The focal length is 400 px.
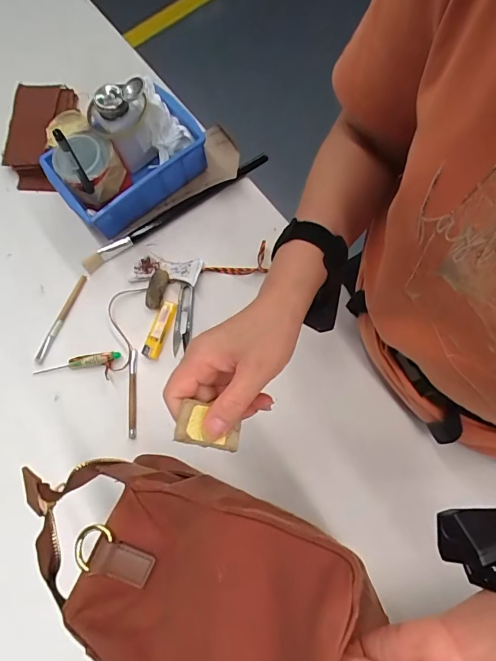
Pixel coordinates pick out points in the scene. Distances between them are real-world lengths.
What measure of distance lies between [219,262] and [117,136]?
0.209 m

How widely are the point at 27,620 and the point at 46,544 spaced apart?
0.271 meters

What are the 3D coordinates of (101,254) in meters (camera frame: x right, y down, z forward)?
(-0.201, -0.104, 0.547)

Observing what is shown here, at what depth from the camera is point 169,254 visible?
0.548m

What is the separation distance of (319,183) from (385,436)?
0.995 feet

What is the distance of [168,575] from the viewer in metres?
0.255

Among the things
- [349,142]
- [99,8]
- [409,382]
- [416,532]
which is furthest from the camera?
[99,8]

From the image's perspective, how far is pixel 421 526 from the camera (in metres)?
0.447

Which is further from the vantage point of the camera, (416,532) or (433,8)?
(416,532)

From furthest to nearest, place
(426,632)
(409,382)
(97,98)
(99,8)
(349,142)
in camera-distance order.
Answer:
(99,8), (97,98), (409,382), (349,142), (426,632)

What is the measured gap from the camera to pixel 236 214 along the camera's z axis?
57.2cm

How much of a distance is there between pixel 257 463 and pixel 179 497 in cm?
21.3

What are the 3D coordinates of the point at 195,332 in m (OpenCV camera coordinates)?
(-0.069, 0.002, 0.523)

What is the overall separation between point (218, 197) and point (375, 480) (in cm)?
42.8

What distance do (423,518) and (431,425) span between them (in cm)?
12.1

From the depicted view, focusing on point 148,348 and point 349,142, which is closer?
point 349,142

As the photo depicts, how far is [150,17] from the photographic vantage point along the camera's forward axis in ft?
5.189

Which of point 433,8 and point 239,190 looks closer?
point 433,8

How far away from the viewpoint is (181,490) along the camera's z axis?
0.279 metres

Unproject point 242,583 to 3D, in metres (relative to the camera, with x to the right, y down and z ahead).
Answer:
(-0.003, 0.145, 0.227)

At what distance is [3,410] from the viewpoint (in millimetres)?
511

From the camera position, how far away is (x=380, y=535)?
0.451m

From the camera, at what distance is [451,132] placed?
0.716 ft
